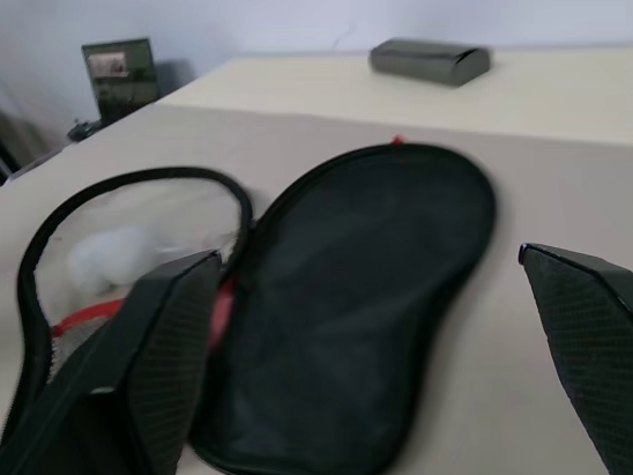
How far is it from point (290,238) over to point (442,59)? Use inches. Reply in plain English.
11.5 inches or so.
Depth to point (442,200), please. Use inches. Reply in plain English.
Around 12.2 inches.
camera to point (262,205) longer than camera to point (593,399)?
yes
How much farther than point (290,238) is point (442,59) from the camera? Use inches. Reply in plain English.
Point (442,59) is farther by 6.1 inches.
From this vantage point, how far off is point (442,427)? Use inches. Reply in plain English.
About 7.8 inches from the camera.
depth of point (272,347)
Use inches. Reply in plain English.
Point (272,347) sits about 10.0 inches away.
